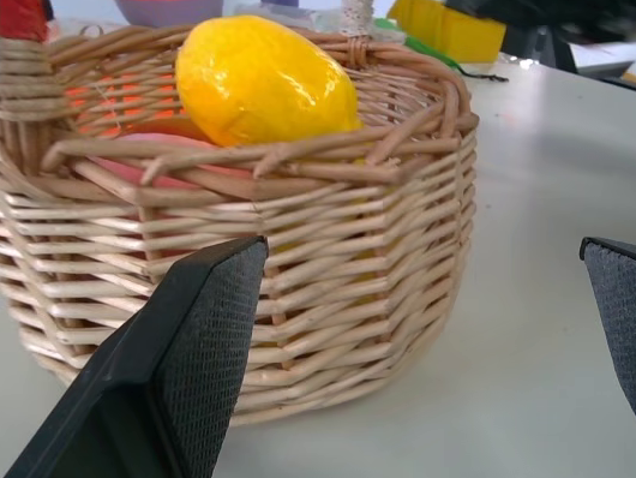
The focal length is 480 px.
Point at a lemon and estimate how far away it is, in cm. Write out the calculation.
Position in the image: (264, 78)
Opposite edges: (177, 86), (344, 71)
Size in pixels = sqrt((344 - 177)^2 + (86 - 71)^2) = 168 px
Physical size ≈ 6.2 cm
Distance = focal length * physical size / size in pixels = 480 * 6.2 / 168 = 17.7 cm
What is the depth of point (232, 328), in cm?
8.3
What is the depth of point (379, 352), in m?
0.16
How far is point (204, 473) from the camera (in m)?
0.07
